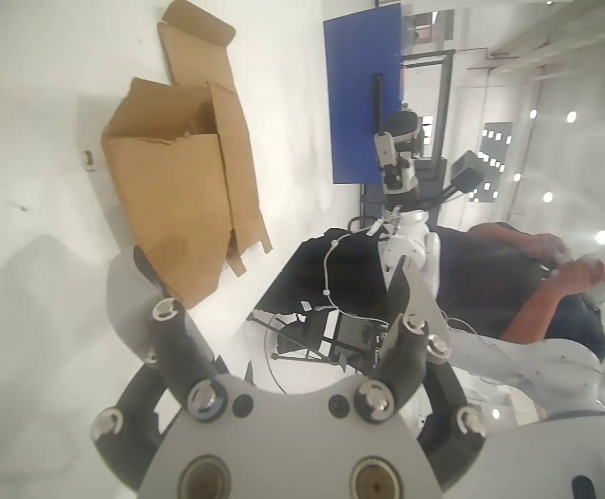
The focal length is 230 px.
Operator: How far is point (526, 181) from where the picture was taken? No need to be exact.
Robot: 191in
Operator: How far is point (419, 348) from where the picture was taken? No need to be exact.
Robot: 3in
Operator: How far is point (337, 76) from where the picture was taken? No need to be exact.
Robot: 21in
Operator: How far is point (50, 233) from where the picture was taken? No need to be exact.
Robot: 4in
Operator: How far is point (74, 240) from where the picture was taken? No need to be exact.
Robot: 5in
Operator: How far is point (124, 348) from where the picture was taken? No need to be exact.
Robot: 6in
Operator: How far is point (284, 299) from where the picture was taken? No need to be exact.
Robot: 41in
